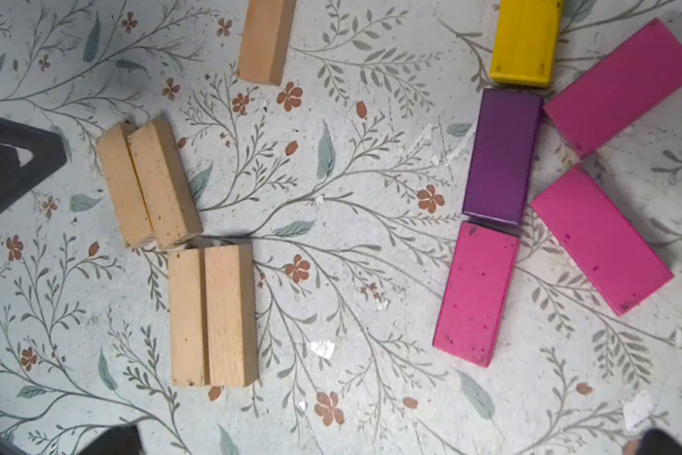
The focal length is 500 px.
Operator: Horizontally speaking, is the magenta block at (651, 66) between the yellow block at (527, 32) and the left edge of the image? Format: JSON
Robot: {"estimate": "no"}
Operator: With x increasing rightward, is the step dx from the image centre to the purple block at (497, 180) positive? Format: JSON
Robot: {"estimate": "yes"}
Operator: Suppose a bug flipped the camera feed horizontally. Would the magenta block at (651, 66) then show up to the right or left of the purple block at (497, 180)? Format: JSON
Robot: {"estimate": "left"}
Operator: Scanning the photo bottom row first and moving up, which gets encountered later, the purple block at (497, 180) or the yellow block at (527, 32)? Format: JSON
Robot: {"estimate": "the yellow block"}
